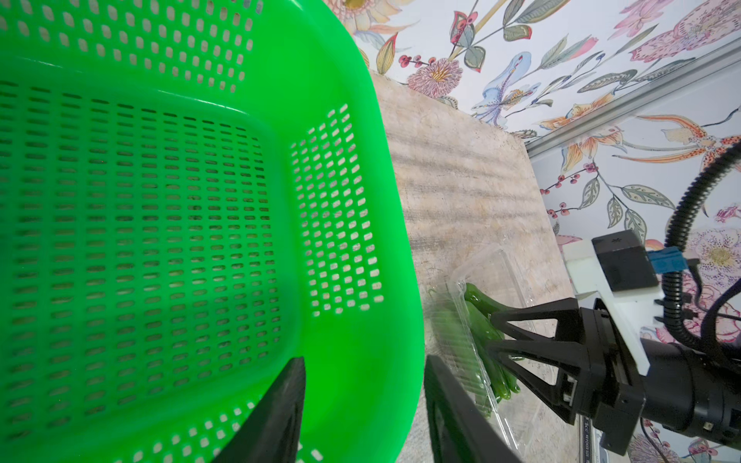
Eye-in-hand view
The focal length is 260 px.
### Lateral offset, tool tip to the green basket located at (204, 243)?
Left by 109 mm

### In the approach direction, what's the distance between the fingertips and the green basket?
88 mm

